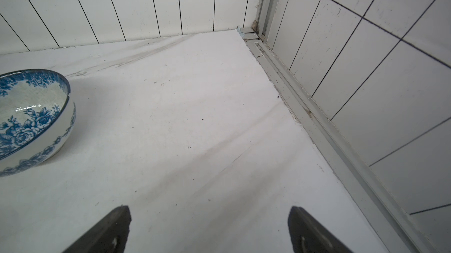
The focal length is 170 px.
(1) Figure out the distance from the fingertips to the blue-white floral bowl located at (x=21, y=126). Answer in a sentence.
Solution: Distance is 25.2 cm.
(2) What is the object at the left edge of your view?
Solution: A patterned bowl
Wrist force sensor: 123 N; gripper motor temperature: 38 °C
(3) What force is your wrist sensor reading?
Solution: 123 N
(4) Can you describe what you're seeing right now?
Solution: I see a white, lightly marked surface bordered by white panelled walls with dark lines, with a blue and white floral bowl at the left and my two dark gripper fingers at the bottom.
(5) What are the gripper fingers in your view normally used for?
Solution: Grasping and holding objects
